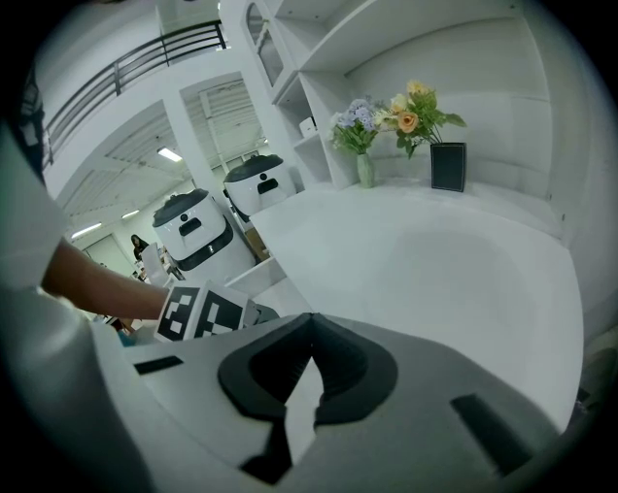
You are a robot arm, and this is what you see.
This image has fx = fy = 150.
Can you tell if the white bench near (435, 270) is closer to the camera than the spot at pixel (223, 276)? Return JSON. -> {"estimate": true}
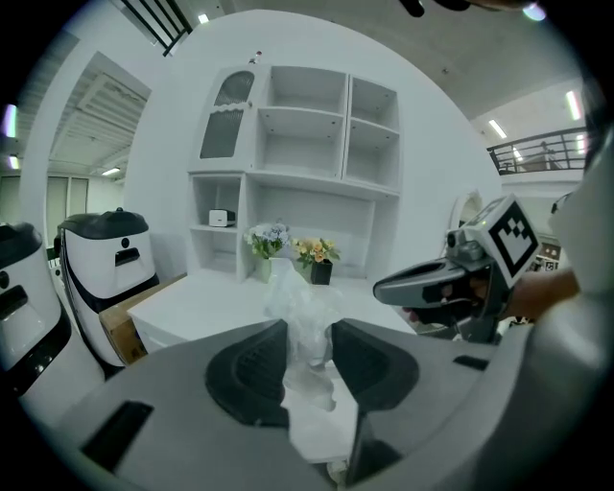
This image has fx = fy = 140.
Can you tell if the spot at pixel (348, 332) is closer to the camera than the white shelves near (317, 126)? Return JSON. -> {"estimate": true}
